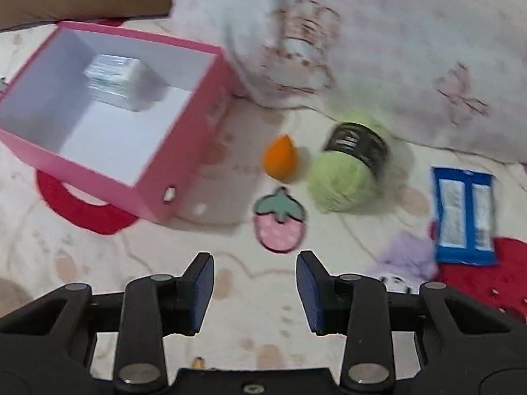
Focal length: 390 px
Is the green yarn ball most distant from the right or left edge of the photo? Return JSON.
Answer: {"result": "left"}
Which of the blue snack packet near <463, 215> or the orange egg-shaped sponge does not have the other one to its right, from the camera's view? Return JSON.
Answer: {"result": "the blue snack packet"}
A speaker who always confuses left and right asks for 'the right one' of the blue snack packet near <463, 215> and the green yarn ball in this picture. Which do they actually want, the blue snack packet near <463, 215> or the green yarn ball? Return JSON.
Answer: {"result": "the green yarn ball"}
